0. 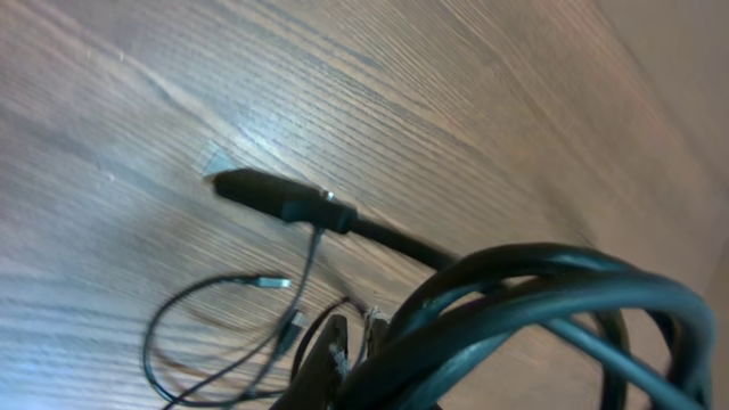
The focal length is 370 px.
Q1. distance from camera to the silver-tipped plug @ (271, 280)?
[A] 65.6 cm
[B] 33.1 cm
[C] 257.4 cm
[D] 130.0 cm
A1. B

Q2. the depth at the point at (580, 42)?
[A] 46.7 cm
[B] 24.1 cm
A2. A

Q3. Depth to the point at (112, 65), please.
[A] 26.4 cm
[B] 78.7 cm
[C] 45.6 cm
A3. A

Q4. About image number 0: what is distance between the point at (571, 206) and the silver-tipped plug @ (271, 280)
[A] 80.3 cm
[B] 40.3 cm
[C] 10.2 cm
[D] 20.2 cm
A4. B

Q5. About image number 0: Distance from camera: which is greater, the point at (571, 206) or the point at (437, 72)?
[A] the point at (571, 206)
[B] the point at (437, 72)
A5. A

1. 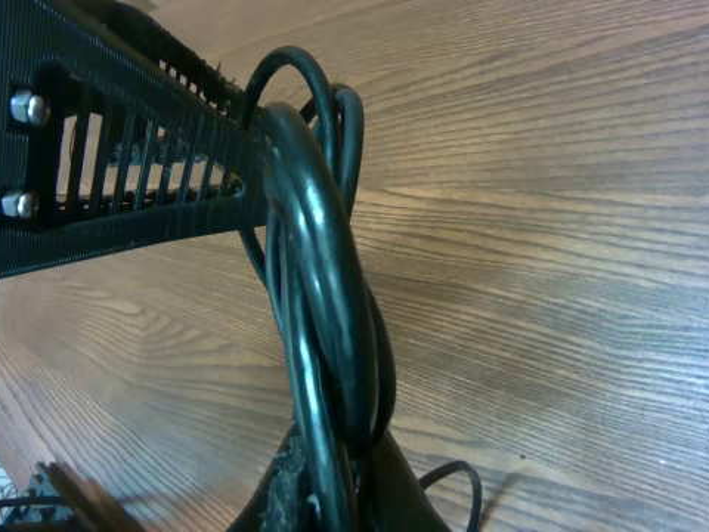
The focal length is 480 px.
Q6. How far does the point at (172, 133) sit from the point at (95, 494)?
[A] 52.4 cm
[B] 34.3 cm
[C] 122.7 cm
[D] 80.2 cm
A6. A

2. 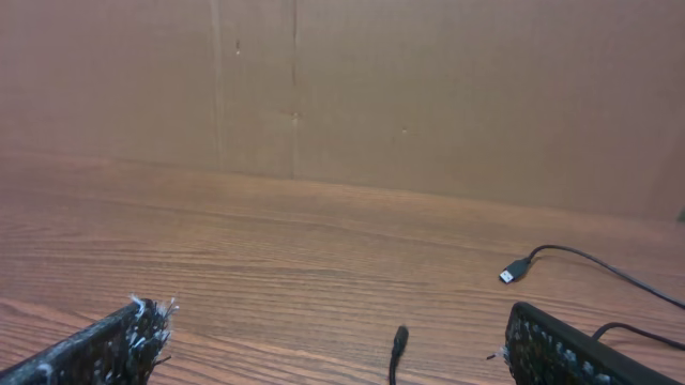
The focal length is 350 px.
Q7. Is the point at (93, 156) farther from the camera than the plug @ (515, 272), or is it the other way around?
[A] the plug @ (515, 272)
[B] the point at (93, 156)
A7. B

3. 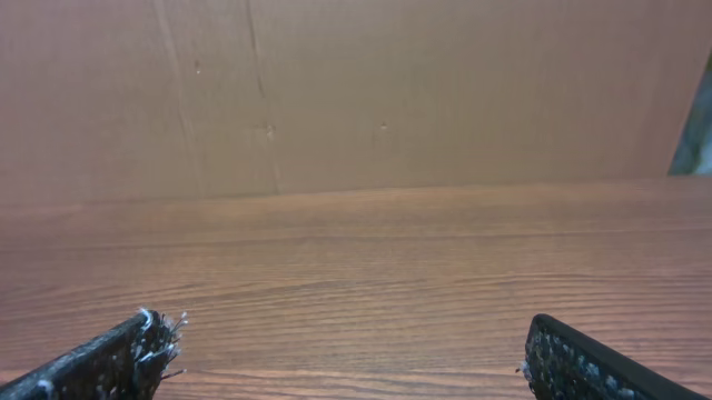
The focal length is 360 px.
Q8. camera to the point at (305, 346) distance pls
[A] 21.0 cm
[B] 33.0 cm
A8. B

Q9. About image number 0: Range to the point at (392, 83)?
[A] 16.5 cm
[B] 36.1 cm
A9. B

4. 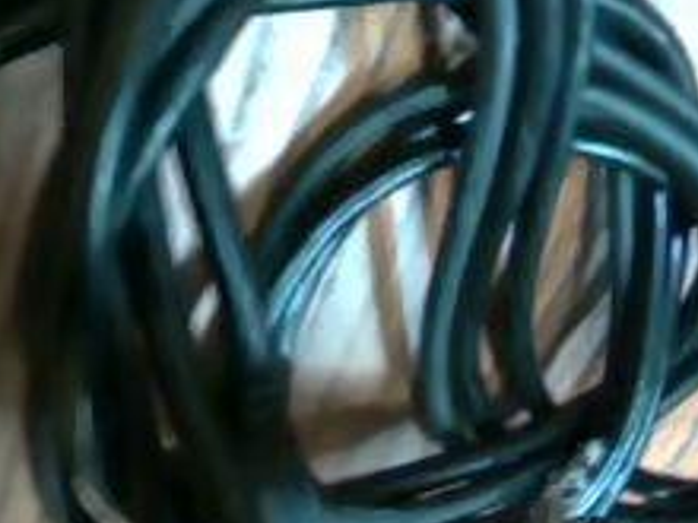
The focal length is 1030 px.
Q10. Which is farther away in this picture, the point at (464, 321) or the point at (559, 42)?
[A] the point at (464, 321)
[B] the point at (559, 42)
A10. A

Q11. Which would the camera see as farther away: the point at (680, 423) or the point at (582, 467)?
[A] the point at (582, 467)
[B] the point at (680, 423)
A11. B

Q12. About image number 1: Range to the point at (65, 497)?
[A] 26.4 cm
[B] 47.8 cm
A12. B

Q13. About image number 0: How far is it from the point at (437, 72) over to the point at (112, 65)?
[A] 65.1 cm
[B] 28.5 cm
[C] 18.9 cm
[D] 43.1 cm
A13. B

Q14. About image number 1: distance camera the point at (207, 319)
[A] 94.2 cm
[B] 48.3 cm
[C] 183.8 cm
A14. B

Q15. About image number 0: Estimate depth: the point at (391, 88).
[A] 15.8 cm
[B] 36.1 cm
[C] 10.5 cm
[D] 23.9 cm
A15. B

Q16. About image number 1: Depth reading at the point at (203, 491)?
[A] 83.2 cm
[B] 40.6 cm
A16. B

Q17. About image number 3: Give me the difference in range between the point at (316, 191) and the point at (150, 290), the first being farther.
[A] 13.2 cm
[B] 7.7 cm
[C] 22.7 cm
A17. C

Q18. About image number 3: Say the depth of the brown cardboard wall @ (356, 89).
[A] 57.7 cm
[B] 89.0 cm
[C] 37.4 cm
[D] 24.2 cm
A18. A

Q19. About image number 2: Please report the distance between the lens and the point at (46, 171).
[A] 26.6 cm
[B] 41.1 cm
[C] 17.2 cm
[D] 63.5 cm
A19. D

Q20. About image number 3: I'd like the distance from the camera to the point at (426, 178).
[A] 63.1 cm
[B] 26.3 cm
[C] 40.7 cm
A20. A

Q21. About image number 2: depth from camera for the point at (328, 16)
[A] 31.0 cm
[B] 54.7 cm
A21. B

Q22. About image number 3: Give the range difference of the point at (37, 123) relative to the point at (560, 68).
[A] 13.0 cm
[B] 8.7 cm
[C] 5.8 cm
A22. B

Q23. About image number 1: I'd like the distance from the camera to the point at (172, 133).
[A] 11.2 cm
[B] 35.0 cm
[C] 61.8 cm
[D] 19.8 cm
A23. A

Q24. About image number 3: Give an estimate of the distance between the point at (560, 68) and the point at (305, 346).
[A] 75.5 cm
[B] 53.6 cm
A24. B

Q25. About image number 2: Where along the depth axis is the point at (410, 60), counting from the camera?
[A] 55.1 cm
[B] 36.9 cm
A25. A

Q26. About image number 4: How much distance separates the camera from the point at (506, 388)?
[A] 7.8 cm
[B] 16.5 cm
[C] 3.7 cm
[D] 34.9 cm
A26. B

